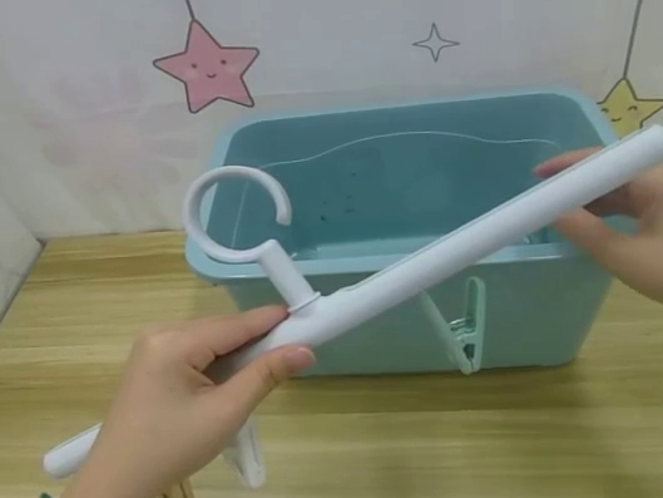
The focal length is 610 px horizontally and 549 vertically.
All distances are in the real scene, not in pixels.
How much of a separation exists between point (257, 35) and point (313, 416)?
0.384 m

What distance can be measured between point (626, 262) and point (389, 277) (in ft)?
0.404

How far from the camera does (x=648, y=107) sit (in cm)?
61.7

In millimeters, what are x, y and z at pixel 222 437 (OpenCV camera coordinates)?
(-50, 96, 281)

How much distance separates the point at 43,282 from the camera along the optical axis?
26.69 inches

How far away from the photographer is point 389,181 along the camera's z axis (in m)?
0.610

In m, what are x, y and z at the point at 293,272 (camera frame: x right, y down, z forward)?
(-0.020, 0.013, 0.312)

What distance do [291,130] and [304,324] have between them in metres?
0.289

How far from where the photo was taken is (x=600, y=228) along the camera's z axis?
0.322 m

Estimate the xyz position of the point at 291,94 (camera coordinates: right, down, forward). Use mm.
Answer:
(-40, -169, 606)

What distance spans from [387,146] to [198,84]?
0.666 ft

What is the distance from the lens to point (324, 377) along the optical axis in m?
0.538

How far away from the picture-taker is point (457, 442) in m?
0.480

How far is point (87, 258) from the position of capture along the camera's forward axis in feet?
2.298

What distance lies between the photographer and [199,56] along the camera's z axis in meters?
0.590

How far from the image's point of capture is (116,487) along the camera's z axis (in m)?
0.268
